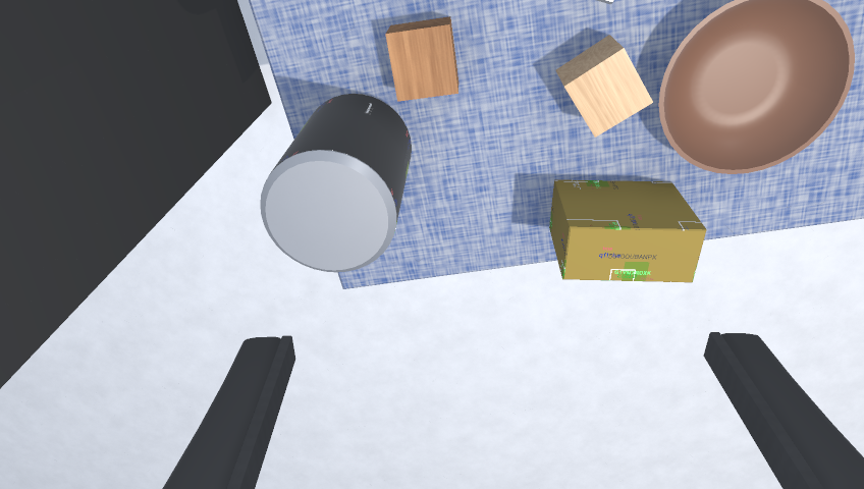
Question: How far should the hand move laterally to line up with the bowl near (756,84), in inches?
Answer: right 7.5

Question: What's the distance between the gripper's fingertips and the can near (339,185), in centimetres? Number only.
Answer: 21.4

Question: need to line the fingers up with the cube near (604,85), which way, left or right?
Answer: right

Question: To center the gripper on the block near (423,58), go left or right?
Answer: left

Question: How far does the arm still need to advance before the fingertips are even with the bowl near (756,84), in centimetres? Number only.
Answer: 29.2

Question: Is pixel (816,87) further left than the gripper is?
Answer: No.

